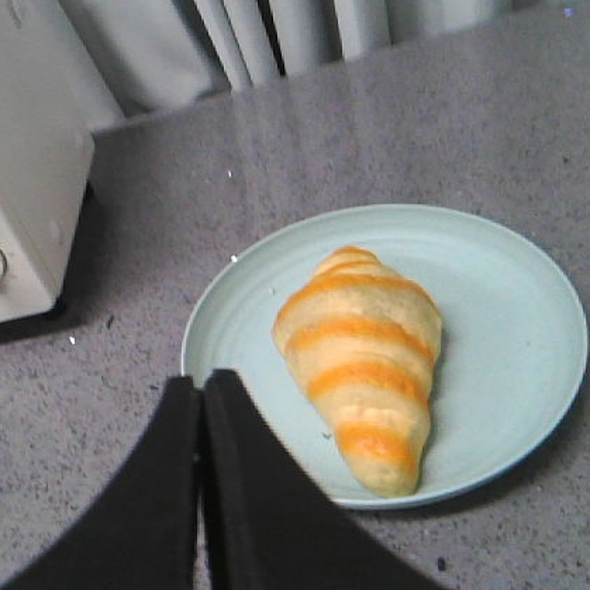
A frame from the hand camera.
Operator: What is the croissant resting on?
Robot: The croissant is on a pale green plate.
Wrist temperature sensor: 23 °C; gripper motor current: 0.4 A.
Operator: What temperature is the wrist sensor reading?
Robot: The wrist temperature sensor reads 23 °C.
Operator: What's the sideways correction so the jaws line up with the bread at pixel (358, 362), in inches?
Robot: right by 2.8
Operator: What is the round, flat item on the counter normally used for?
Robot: Serving or holding food
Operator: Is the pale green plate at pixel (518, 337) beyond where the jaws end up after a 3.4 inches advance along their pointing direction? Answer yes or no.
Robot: yes
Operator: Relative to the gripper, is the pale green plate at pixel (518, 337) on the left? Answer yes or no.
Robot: no
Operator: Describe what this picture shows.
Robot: A croissant with orange-brown stripes sits on a pale green plate on a speckled grey surface, with dark gripper fingers in the foreground and part of a white object at the left.
